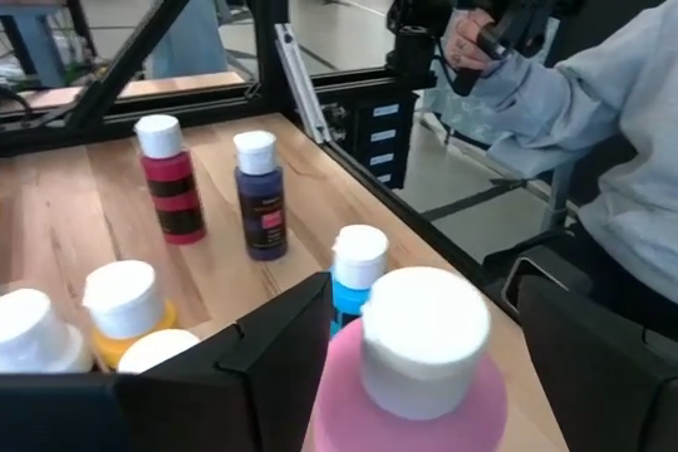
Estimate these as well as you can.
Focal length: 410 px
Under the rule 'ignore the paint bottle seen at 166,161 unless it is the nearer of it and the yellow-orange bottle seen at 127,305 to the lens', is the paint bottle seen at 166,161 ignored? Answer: yes
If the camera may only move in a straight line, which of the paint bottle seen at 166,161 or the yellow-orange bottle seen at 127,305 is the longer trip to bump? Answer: the paint bottle
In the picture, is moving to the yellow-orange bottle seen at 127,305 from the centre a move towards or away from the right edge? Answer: away from
